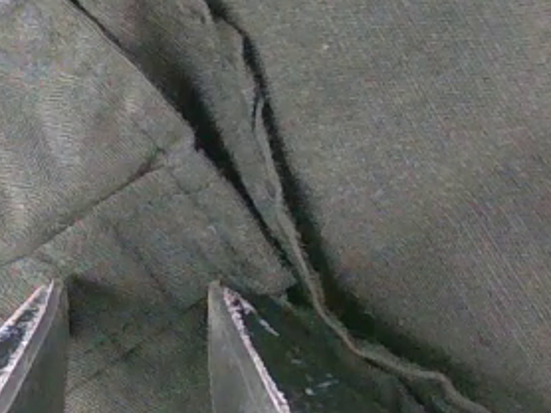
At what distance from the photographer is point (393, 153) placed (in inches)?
5.35

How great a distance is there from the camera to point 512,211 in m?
0.13

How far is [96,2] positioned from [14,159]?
35 millimetres

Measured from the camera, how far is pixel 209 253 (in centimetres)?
14.2

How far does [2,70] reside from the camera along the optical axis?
0.15 m

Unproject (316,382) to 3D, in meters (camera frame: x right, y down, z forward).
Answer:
(0.005, 0.022, 0.100)

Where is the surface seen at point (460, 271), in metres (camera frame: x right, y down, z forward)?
(0.030, 0.011, 0.136)

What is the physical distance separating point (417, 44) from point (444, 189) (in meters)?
0.03

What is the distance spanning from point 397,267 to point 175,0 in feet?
0.20

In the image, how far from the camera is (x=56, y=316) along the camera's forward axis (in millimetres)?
127

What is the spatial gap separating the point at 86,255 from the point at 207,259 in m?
0.02

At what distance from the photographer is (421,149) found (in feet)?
0.44

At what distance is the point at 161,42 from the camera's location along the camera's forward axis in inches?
5.73

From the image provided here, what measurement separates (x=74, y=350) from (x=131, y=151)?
4.0 centimetres

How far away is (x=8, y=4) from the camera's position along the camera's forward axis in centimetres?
14.6

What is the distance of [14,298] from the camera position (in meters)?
0.15

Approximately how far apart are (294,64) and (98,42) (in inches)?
1.47

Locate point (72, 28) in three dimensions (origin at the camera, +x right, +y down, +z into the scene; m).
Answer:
(-0.039, -0.034, 0.145)
